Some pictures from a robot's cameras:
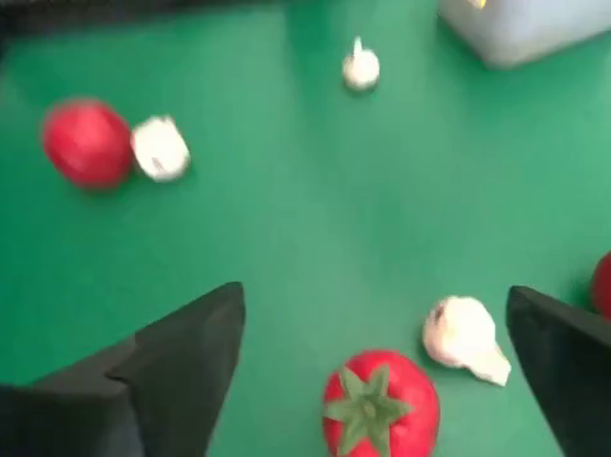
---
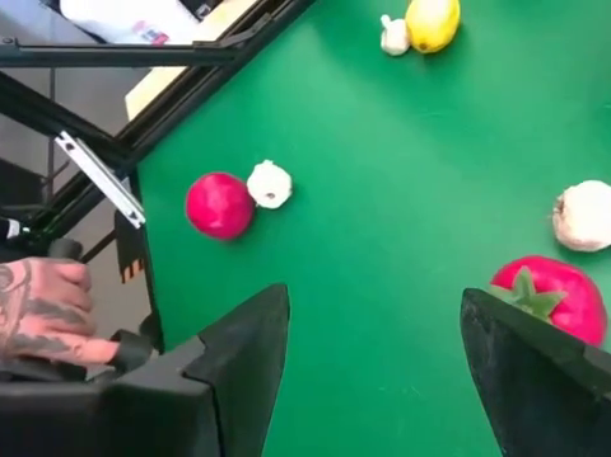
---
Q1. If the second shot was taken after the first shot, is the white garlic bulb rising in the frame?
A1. no

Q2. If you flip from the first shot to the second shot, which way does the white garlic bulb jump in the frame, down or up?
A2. down

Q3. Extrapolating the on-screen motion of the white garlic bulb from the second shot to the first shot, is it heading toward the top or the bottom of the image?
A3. the top

